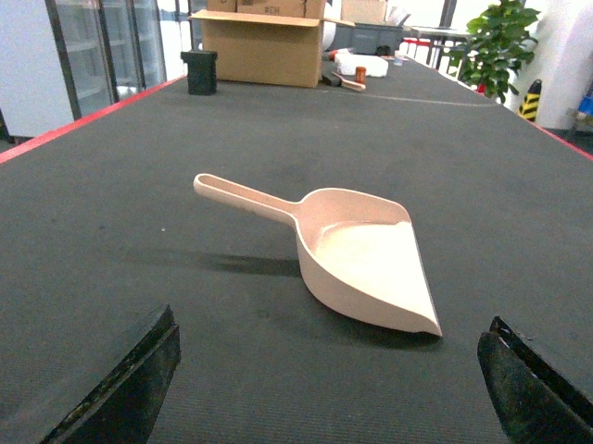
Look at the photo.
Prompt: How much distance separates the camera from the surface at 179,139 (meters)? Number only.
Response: 0.923

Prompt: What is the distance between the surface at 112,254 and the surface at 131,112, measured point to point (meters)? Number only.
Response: 0.806

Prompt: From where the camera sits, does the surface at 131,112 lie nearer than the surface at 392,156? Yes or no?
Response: no

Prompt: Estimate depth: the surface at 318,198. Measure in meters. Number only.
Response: 0.510

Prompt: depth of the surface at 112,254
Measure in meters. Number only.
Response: 0.464

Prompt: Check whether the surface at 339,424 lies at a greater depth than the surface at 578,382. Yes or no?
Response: yes

